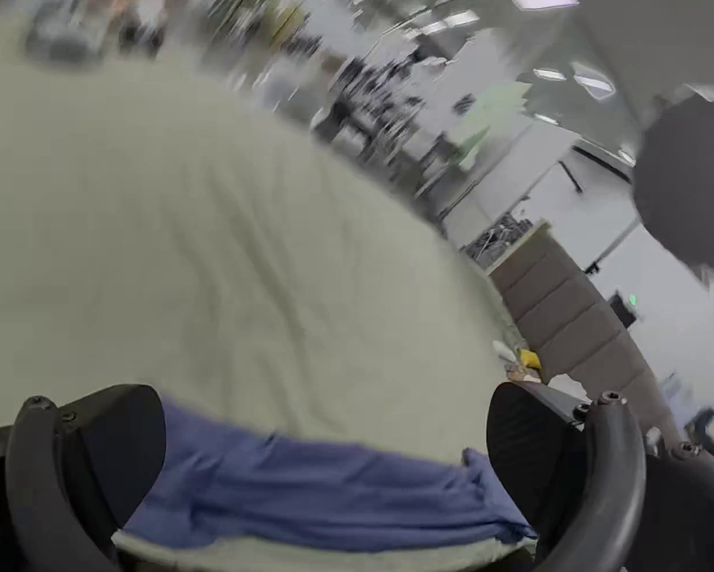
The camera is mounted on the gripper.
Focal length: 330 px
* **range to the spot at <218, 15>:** 161.4 in
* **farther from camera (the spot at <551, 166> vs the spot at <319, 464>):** the spot at <551, 166>
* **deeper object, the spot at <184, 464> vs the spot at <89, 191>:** the spot at <89, 191>
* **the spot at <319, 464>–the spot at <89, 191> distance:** 15.6 in
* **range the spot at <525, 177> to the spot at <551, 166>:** 12.2 in
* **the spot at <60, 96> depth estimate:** 12.2 in
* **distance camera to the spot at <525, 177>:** 109.3 in
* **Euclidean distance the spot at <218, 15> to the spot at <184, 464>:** 263.4 in
